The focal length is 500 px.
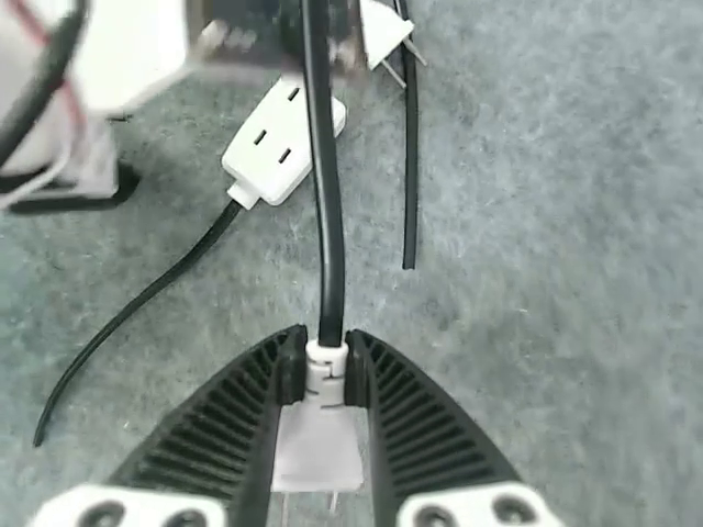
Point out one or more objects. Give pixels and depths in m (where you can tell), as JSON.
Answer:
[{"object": "black cord", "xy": [326, 220]}, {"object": "outlet socket", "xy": [283, 144], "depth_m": 0.194}, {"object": "white plug", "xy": [316, 440], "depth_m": 0.122}, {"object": "grey carpet", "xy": [549, 276], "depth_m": 0.229}]

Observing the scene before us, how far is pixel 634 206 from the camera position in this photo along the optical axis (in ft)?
0.763

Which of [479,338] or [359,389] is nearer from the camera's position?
[359,389]

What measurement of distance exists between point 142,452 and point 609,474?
225 millimetres

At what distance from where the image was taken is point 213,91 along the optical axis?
0.215 m

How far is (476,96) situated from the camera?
22.6cm

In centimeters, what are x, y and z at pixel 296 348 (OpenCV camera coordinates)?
(-1.2, 2.1, 11.7)

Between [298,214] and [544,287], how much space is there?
0.117 metres

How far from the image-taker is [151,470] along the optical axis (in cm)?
8.2

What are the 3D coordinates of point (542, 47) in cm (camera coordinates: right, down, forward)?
(8.9, -9.6, 22.9)

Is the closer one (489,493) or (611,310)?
(489,493)

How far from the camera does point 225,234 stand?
215 millimetres

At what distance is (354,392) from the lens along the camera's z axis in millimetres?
117

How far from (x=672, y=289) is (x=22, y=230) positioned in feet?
0.944

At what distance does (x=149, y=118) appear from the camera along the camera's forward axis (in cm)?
21.3

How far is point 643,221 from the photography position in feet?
0.764

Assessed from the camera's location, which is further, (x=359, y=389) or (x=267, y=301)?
(x=267, y=301)

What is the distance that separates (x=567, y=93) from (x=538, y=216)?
0.191 ft
